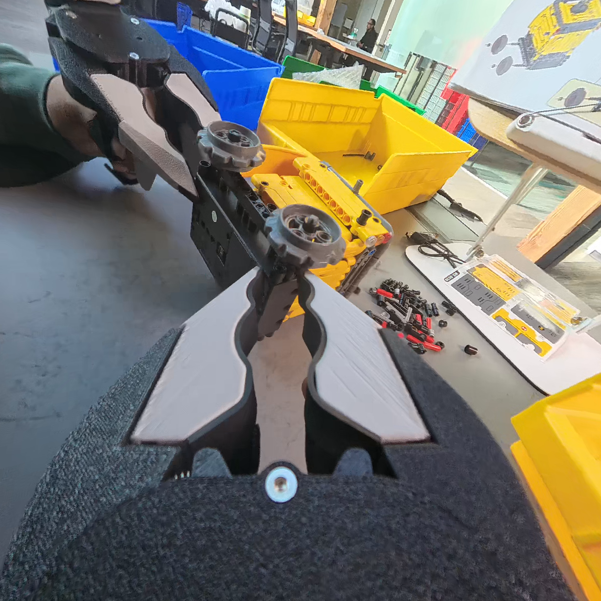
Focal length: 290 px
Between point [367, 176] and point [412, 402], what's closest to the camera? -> point [412, 402]
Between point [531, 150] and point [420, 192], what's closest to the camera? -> point [531, 150]
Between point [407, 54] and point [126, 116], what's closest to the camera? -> point [126, 116]
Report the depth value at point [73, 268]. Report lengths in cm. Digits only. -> 20.9
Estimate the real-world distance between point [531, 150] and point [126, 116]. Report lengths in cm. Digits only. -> 33.8
